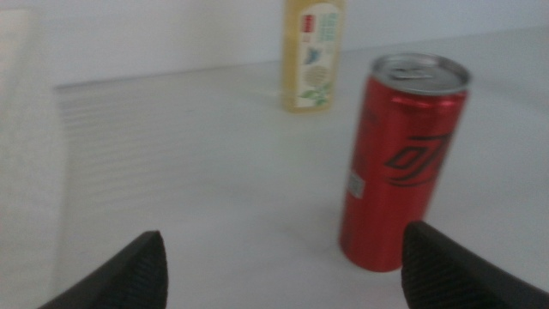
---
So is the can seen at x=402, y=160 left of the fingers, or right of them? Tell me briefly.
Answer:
Right, no doubt.
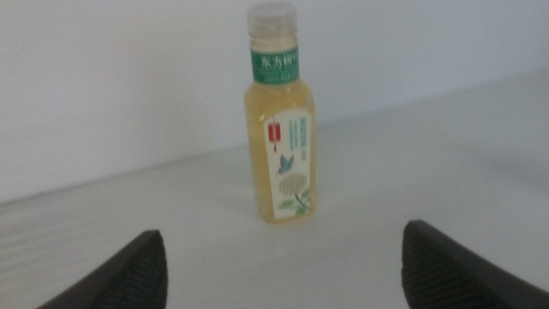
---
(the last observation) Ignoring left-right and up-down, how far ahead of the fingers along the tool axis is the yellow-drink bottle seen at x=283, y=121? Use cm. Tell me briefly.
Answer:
Roughly 22.0 centimeters.
